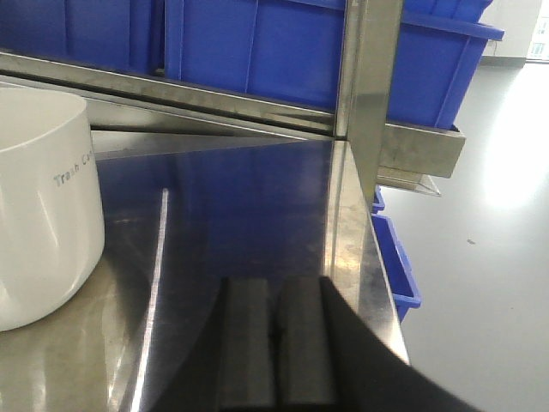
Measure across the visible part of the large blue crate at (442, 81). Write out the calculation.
Physical span ≈ 15.9 cm
Edge pixels: (435, 127), (453, 20)
Apparent span = √((453 - 435)² + (127 - 20)²) = 109 px
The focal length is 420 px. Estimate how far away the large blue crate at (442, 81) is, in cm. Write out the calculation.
Distance = focal length · physical span / apparent span = 420 · 15.9 / 109 = 61.3 cm
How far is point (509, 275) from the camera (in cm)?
187.8
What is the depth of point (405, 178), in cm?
70.1
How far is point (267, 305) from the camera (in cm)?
9.6
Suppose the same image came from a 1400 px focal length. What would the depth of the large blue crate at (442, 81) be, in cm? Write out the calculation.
Distance = focal length · physical span / apparent span = 1400 · 15.9 / 109 = 204.2 cm
